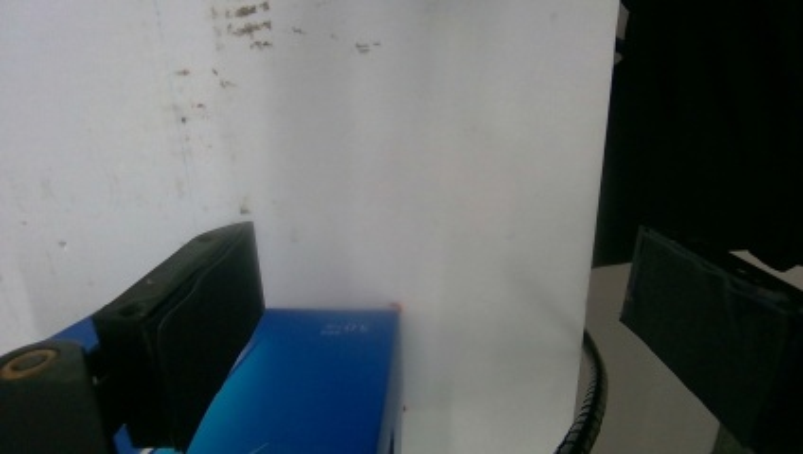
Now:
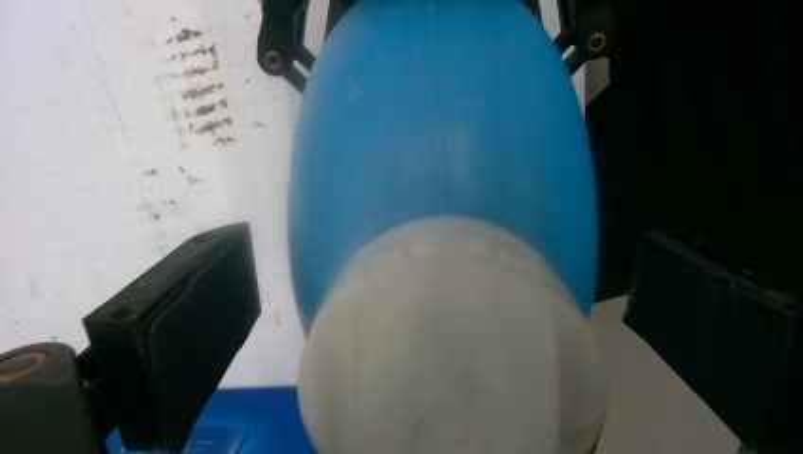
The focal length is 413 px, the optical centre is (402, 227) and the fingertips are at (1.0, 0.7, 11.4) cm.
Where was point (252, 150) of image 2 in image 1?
[289, 57]
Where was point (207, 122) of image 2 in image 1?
[246, 24]
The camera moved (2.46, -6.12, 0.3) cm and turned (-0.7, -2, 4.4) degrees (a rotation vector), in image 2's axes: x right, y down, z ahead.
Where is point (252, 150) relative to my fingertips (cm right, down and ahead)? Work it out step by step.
In image 1: (289, 57)
Lens distortion: small
Corrected for the turn = (289, 57) rotated by (0.7, 2, -4.4) degrees = (291, 61)
Shift in y = 61 - 150 = -89 px
Pixels from centre = 61 - 227 = -166 px
Depth = (focal length * move down - pixels from centre * move ahead) / shift = (413 * (-6.12) - (-166) * 0.3) / (-89) = (-2527.56 - (-49.8)) / (-89) = -2477.76 / (-89) = 27.8 cm
Right of the camera = (x - centre x) * depth / focal length = (252 - 402) * 27.8 / 413 = -10.1 cm
Down from the camera = (y - centre y) * depth / focal length = (150 - 227) * 27.8 / 413 = -5.2 cm
From the fingertips = (right, down, depth) - fingertips = (-10.1, -5.2, 27.8) - (1.0, 0.7, 11.4) = (-11.1, -5.9, 16.4) cm
Would closing now pinch that exact spot? no
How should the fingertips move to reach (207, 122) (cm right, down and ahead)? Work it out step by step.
In image 1: (246, 24)
Lens distortion: small
Corrected for the turn = (246, 24) rotated by (0.7, 2, -4.4) degrees = (246, 32)
Shift in y = 32 - 122 = -90 px
Pixels from centre = 32 - 227 = -195 px
Depth = (focal length * move down - pixels from centre * move ahead) / shift = (413 * (-6.12) - (-195) * 0.3) / (-90) = (-2527.56 - (-58.5)) / (-90) = -2469.06 / (-90) = 27.4 cm
Right of the camera = (x - centre x) * depth / focal length = (207 - 402) * 27.4 / 413 = -12.9 cm
Down from the camera = (y - centre y) * depth / focal length = (122 - 227) * 27.4 / 413 = -7.0 cm
From the fingertips = (right, down, depth) - fingertips = (-12.9, -7.0, 27.4) - (1.0, 0.7, 11.4) = (-13.9, -7.7, 16.0) cm
Would closing now pinch that exact spot? no
